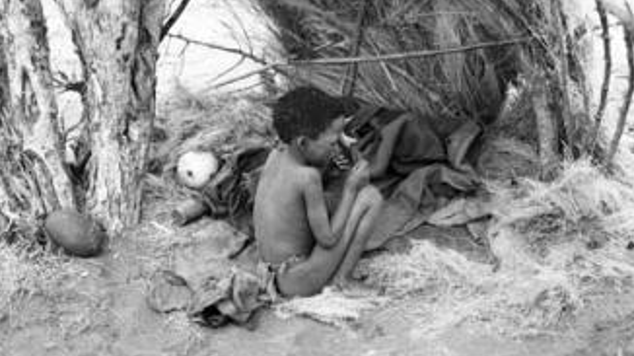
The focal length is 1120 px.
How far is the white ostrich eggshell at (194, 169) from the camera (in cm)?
537.9
